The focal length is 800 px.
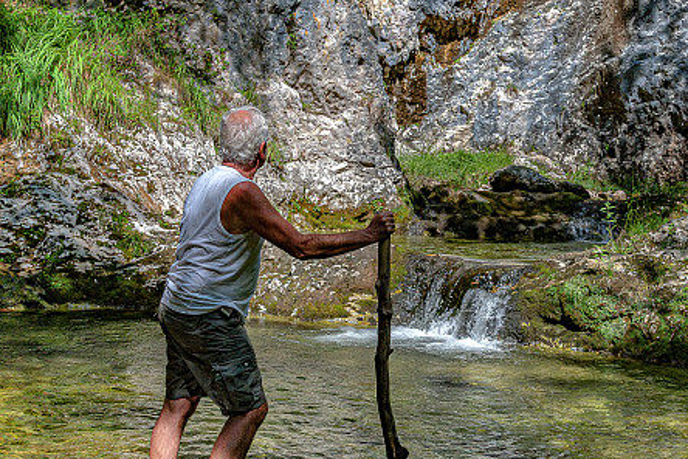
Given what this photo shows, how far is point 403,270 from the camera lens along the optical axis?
1044 centimetres

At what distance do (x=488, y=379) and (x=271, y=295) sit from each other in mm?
4001

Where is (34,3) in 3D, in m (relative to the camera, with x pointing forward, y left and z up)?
(11.80, 4.33, 3.18)

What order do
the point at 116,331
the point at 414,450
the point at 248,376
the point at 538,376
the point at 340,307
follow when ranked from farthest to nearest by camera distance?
the point at 340,307
the point at 116,331
the point at 538,376
the point at 414,450
the point at 248,376

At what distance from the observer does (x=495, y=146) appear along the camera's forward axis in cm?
1713

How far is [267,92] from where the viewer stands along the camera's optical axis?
498 inches

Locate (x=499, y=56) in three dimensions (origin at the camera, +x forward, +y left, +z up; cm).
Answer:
(1748, -345, 382)

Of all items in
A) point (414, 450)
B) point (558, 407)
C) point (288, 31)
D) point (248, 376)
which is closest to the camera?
point (248, 376)

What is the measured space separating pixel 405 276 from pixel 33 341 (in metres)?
4.57

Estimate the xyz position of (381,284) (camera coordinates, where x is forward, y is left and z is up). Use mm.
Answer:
(3328, -161, -229)

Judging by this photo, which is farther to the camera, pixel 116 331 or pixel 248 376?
pixel 116 331

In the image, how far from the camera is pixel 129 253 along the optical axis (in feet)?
32.4

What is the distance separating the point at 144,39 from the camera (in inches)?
478

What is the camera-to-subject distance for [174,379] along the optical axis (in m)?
3.75

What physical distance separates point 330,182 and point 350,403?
21.0 feet

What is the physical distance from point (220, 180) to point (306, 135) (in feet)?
29.6

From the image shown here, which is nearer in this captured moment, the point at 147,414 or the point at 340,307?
the point at 147,414

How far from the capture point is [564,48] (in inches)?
673

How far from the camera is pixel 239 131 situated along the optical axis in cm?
356

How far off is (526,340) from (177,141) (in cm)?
563

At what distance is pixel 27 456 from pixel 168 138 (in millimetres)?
7350

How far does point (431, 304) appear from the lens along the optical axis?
9.72 meters

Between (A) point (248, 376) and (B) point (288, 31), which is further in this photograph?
(B) point (288, 31)
